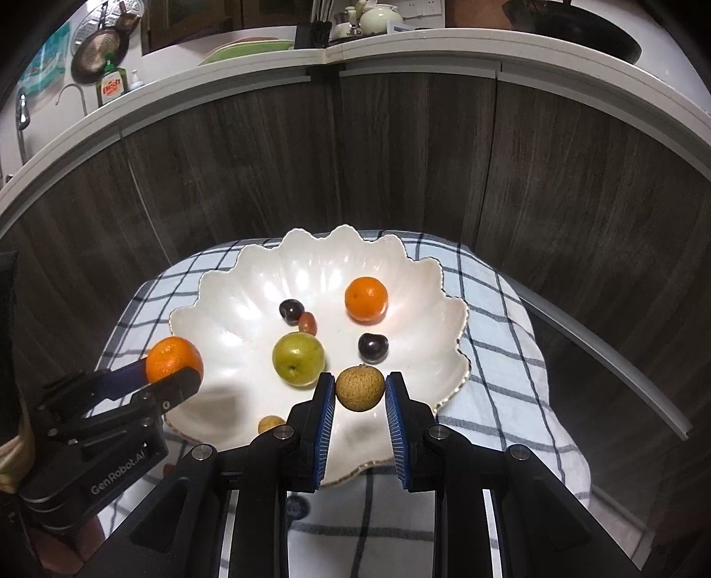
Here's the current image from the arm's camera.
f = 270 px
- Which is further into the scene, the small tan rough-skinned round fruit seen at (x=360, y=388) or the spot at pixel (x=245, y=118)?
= spot at pixel (x=245, y=118)
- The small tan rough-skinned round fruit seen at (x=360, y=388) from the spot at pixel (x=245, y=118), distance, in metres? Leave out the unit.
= 0.538
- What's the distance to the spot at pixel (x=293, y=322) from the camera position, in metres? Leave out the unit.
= 0.296
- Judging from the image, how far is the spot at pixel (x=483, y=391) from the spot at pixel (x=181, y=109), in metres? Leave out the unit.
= 0.606
